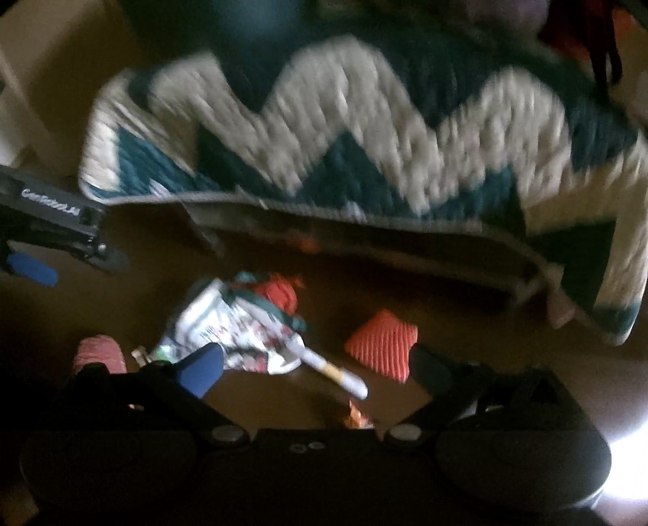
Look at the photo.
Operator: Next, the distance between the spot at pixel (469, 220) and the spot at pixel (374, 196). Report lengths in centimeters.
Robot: 10.4
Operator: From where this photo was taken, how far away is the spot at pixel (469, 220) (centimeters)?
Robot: 28.8
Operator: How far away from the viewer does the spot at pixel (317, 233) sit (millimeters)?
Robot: 423
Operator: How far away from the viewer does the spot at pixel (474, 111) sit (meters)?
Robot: 0.177
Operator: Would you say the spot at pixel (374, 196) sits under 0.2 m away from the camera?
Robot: No
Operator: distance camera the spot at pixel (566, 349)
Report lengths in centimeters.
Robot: 38.0
